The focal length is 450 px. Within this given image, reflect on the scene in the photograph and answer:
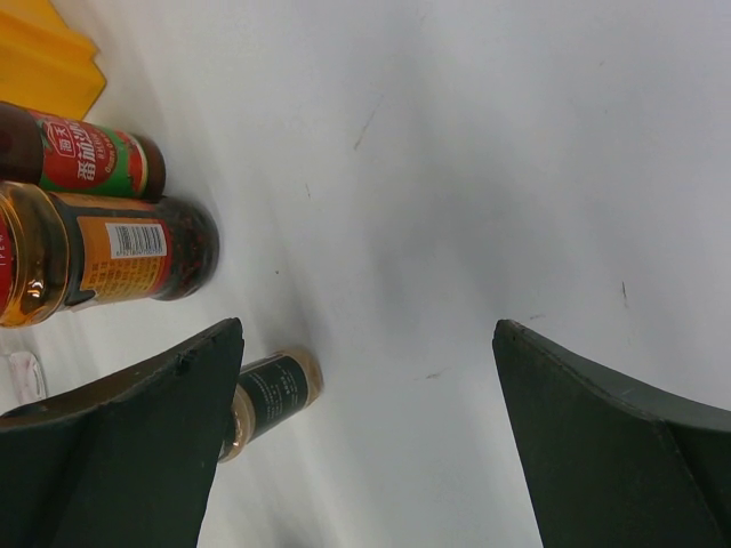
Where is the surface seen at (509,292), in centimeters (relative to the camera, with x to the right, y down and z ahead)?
(7.0, 0.8, 22.5)

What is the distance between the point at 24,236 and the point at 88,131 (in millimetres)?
102

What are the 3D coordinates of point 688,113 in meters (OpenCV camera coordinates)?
(0.138, -0.071, 0.192)

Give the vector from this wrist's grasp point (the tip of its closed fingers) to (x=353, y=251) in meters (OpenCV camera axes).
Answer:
(-0.009, -0.031, 0.104)

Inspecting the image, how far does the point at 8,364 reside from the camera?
14.66 inches

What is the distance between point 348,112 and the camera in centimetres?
24.9

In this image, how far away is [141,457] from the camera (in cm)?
8.6

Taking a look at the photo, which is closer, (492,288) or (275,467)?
(492,288)

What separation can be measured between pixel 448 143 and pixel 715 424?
18.9 cm

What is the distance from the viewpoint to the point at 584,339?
0.21 m

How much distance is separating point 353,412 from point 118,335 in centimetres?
19.1

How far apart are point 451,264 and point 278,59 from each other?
0.16 meters

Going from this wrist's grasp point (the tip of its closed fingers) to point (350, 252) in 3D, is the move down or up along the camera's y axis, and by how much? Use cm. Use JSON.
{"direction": "up", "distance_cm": 3.1}

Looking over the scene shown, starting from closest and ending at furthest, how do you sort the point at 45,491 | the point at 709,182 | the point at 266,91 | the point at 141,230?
the point at 45,491, the point at 709,182, the point at 141,230, the point at 266,91

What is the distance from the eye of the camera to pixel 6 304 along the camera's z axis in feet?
0.57

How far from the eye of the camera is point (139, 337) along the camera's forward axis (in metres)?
0.32

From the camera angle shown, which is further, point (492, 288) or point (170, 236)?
point (170, 236)

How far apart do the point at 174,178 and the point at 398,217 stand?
0.522 ft

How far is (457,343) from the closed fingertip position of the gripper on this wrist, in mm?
100

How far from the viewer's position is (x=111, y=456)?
7.6 centimetres

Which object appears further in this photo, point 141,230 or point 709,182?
point 141,230

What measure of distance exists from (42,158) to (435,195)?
201 mm

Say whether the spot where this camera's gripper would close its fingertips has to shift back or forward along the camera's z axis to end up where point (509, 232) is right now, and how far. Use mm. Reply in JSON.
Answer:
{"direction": "forward", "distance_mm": 73}

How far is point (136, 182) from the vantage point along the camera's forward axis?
0.28m

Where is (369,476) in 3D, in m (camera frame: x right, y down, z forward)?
(-0.001, 0.117, 0.261)

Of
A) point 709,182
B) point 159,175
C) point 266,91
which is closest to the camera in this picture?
point 709,182

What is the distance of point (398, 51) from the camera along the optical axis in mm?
236
